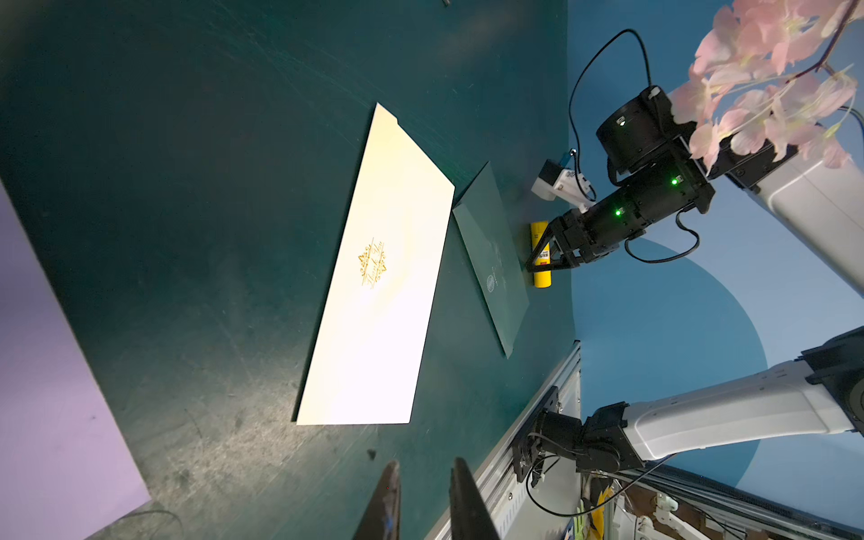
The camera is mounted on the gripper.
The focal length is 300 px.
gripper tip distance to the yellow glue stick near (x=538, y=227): 43.1 cm
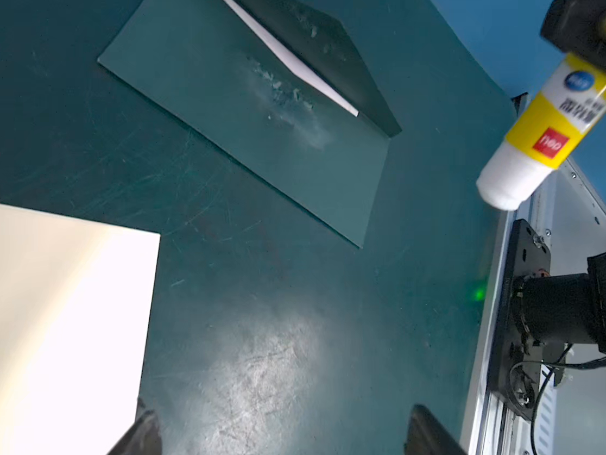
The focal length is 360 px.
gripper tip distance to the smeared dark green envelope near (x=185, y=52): 21.8 cm
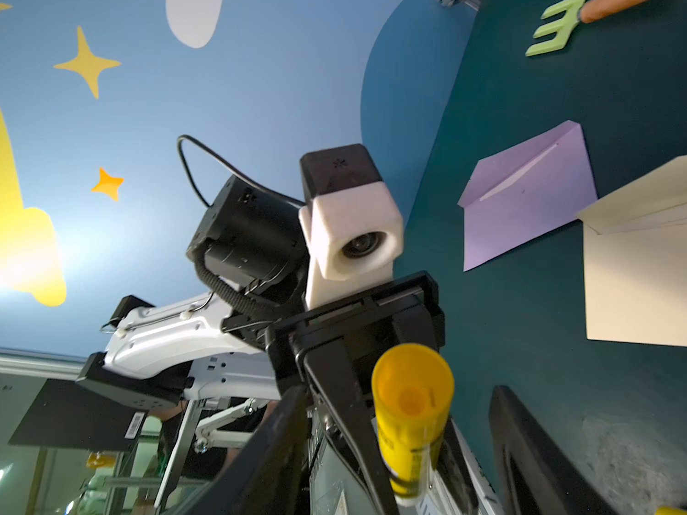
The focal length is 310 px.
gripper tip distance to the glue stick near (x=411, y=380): 0.8 cm
